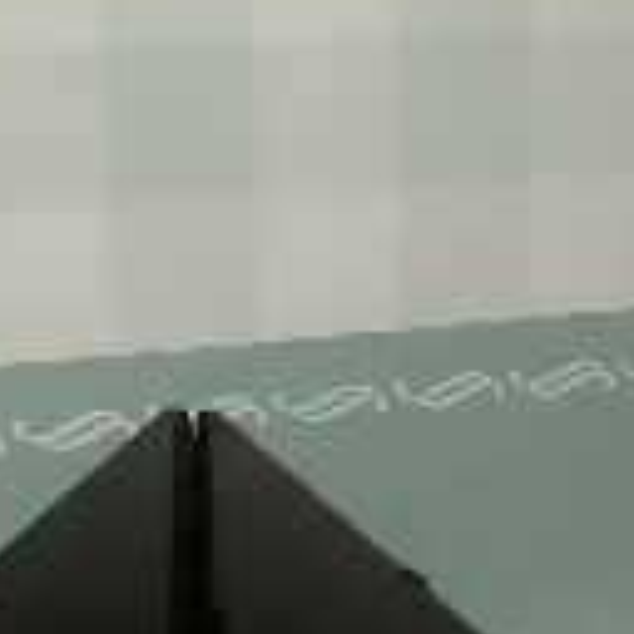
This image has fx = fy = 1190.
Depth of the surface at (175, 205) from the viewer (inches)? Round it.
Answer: 12 inches
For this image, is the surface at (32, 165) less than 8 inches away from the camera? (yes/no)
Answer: no
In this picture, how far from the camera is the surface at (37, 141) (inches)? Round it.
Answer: 12 inches
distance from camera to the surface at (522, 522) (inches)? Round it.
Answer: 14 inches
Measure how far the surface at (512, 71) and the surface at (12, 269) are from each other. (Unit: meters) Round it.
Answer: 0.15 meters
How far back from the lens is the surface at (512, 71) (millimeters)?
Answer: 332 millimeters
